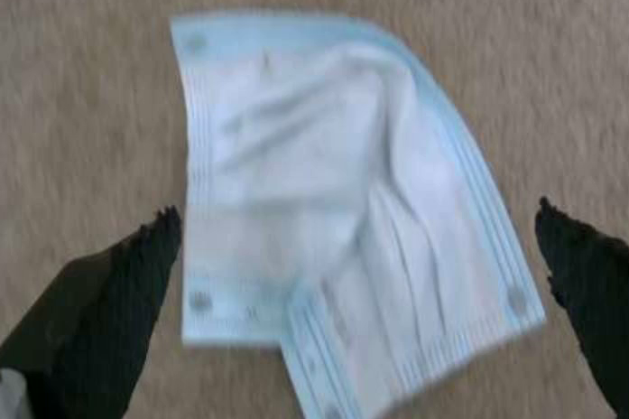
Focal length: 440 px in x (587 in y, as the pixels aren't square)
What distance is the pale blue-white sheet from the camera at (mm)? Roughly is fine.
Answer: approx. 142mm
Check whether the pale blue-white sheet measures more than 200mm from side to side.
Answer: no
